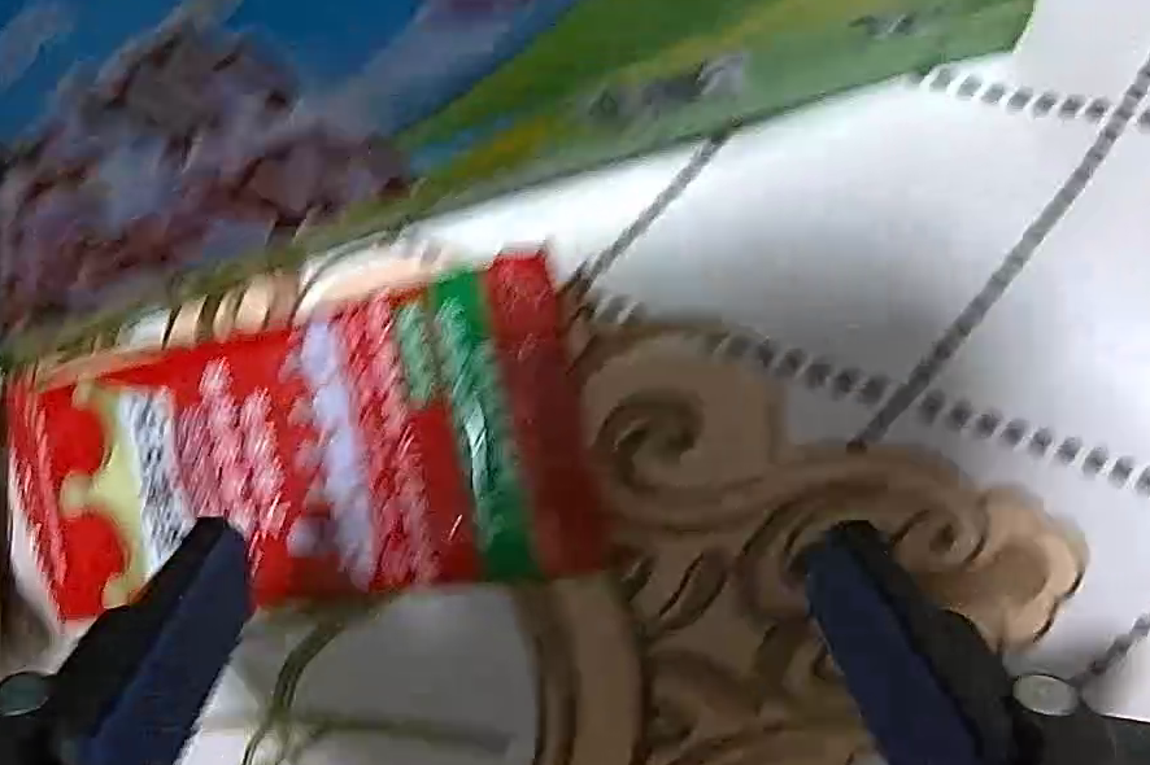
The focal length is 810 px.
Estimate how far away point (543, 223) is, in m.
0.141
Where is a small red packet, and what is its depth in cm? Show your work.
Pixel: (393, 440)
Opposite edges: (275, 329), (326, 598)
Apparent size = √((326 - 275)² + (598 - 329)²) = 274 px
Real size ≈ 5.2 cm
Depth = focal length · real size / apparent size = 810 · 5.2 / 274 = 15.4 cm
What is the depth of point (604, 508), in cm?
13.0
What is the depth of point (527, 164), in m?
0.134
